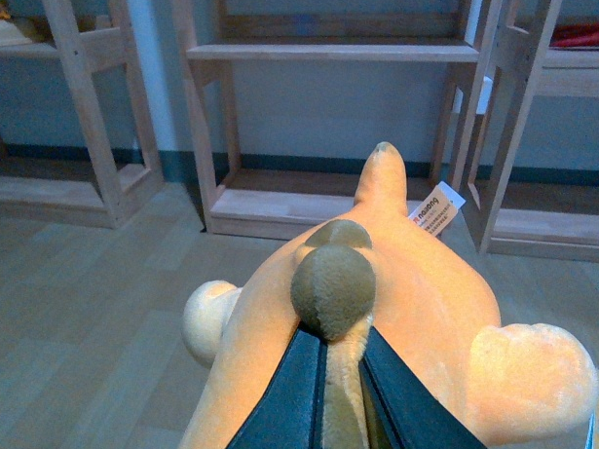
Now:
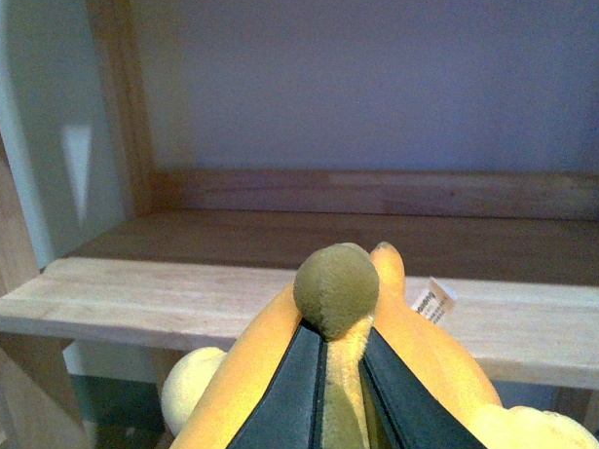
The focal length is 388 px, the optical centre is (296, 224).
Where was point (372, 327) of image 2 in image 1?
on the gripper
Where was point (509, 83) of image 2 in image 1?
out of view
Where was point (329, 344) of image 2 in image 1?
moved
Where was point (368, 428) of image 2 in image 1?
on the gripper
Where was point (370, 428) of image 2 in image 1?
on the gripper
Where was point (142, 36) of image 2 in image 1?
out of view
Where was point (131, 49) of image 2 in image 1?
out of view
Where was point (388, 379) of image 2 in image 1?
on the gripper
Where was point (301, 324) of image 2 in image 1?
on the gripper
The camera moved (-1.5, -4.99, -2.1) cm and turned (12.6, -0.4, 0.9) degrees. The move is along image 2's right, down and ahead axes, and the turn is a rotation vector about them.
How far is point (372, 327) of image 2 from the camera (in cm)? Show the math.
Same point in image 1: it moves with the camera, so can't triangulate
Depth by eye ≈ 8.5 cm
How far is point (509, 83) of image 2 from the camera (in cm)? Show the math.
Same point in image 1: out of view, so can't triangulate
Depth by eye ≈ 47.0 cm
